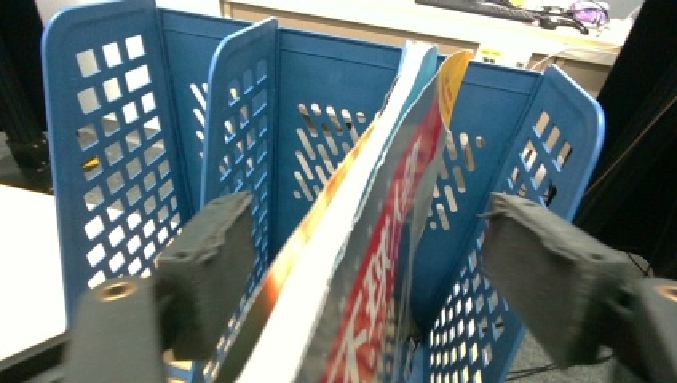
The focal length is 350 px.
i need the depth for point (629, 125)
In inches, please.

From where the picture was taken, point (629, 125) is about 37.8 inches away.

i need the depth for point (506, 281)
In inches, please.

From where the picture was taken, point (506, 281) is about 3.4 inches away.

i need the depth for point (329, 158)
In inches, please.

From where the picture was taken, point (329, 158) is about 10.5 inches away.

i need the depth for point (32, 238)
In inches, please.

From where the picture was taken, point (32, 238) is about 15.5 inches away.

